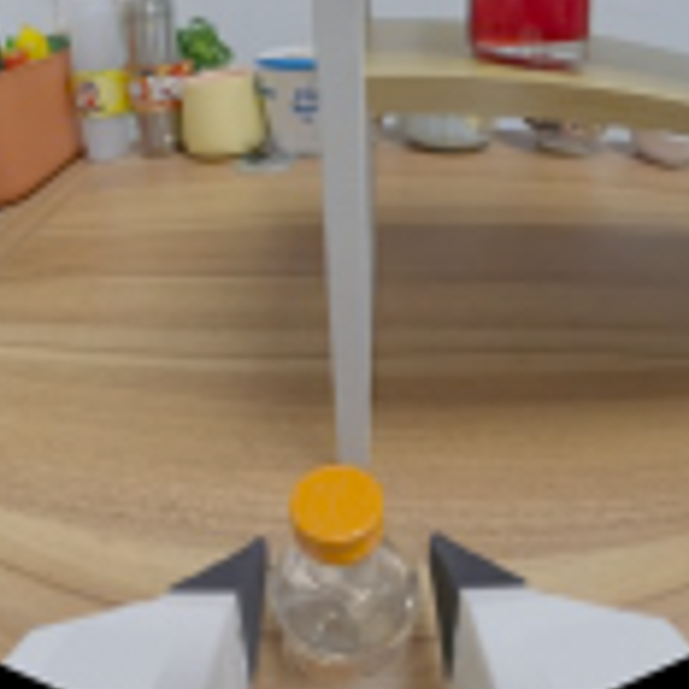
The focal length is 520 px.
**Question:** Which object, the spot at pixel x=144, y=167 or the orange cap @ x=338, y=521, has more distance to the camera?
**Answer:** spot at pixel x=144, y=167

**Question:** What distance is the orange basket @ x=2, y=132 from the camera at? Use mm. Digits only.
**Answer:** 420

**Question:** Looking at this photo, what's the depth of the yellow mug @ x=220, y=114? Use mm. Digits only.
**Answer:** 492

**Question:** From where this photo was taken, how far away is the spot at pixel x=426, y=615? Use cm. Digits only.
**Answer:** 16

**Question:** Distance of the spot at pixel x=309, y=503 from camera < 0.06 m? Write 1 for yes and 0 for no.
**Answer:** 0

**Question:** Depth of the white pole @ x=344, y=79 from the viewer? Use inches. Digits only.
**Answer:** 4

